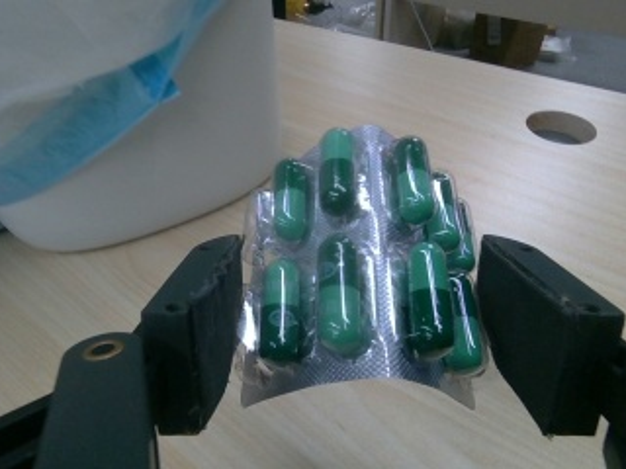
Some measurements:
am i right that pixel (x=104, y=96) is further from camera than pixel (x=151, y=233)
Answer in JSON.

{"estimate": false}

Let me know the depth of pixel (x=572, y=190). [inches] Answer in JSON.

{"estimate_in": 10.4}

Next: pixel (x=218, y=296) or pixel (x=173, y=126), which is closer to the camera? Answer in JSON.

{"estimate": "pixel (x=218, y=296)"}

